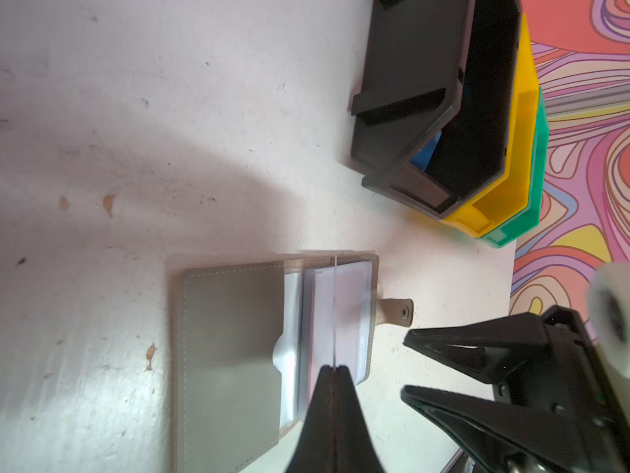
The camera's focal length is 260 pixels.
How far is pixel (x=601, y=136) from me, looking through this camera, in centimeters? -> Estimated at 59.4 centimeters.
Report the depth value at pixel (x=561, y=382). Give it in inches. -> Roughly 5.2 inches.
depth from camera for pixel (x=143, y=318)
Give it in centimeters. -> About 11.9 centimeters from the camera.
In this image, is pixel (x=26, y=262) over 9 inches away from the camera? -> Nope.
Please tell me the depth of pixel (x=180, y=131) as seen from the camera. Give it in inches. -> Somewhere near 4.8 inches.
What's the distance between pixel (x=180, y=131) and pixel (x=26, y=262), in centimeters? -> Roughly 6.9 centimeters in a straight line.
